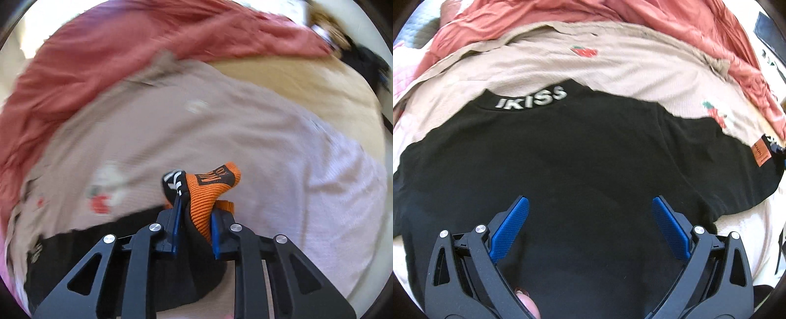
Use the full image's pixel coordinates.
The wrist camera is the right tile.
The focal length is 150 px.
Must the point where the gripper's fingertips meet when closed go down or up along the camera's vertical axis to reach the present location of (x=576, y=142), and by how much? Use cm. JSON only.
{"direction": "up", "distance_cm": 4.9}

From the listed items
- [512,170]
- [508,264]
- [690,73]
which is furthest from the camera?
[690,73]

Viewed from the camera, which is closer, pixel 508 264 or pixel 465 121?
pixel 508 264

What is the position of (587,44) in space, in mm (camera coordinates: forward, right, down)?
(270, -3, -250)

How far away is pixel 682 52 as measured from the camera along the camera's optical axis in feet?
1.01

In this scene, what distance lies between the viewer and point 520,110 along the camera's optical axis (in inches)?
6.48

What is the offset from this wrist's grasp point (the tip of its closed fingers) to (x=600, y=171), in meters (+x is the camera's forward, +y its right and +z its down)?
(0.009, 0.011, -0.021)

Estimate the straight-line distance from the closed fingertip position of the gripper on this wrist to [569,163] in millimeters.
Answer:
35

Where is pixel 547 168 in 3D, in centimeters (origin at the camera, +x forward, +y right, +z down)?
(13.5, -3.8, 1.1)

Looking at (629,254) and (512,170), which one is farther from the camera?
(512,170)

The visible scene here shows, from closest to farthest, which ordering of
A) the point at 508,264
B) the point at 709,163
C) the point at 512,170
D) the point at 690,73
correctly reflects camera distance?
the point at 508,264 < the point at 512,170 < the point at 709,163 < the point at 690,73

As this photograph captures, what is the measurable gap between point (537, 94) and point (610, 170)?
0.425 ft

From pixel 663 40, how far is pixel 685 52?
86 millimetres

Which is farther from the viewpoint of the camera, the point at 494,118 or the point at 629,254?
the point at 494,118

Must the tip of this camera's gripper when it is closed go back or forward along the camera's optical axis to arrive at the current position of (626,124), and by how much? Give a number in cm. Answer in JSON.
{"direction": "forward", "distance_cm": 3.6}

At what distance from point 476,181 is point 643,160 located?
6.77 inches

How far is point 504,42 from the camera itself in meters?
0.27

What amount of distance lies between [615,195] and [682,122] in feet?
0.48

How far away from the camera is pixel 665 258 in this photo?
0.10 meters

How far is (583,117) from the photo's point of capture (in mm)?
166

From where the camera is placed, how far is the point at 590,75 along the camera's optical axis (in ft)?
0.70

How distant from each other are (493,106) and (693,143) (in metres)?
0.26

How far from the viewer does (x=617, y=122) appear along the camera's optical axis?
166mm

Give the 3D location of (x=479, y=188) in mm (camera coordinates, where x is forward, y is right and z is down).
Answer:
(116, -106, 31)

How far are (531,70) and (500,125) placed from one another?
0.12 metres

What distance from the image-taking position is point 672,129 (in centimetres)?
17.0

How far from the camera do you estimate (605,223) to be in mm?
118
